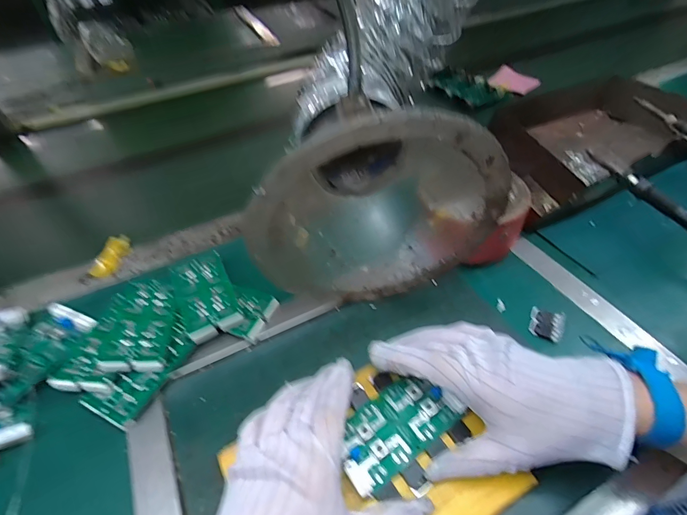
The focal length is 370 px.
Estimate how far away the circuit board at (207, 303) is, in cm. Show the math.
Endpoints: (187, 258), (216, 335)
Real size ≈ 8.7 cm
Size in the image = √((216 - 187)² + (335 - 258)²) = 82 px
Distance from the camera = focal length × real size / size in the image = 370 × 8.7 / 82 = 39.3 cm
